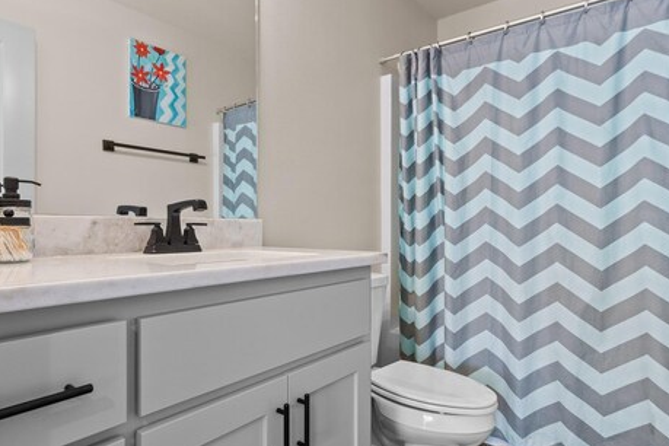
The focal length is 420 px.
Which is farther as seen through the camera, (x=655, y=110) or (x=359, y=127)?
(x=359, y=127)

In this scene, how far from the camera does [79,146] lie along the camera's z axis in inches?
44.1

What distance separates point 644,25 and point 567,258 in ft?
3.05

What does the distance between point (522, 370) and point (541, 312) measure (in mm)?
270

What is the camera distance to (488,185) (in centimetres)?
196

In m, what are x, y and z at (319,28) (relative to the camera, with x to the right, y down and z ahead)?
(-0.07, -0.88, 1.94)

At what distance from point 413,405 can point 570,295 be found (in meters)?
0.83

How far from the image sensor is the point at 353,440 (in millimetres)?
1149

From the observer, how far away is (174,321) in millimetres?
713

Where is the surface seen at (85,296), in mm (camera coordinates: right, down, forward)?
(-355, 105, 590)

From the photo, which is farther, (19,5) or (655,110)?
(655,110)

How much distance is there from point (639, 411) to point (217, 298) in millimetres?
1728

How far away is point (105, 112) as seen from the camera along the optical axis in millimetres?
1178

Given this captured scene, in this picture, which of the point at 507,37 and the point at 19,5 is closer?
the point at 19,5

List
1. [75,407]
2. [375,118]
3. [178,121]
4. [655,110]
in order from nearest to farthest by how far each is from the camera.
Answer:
[75,407]
[178,121]
[655,110]
[375,118]

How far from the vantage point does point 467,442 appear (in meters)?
1.44

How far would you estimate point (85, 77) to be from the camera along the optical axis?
3.72 feet

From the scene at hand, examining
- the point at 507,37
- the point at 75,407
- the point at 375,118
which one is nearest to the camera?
the point at 75,407

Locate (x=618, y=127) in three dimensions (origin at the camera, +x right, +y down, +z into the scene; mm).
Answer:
(1108, -372, 1695)

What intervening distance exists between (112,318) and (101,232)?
0.61 m

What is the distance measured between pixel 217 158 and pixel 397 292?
53.3 inches

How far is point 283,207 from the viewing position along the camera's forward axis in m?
1.73

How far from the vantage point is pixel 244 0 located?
62.5 inches
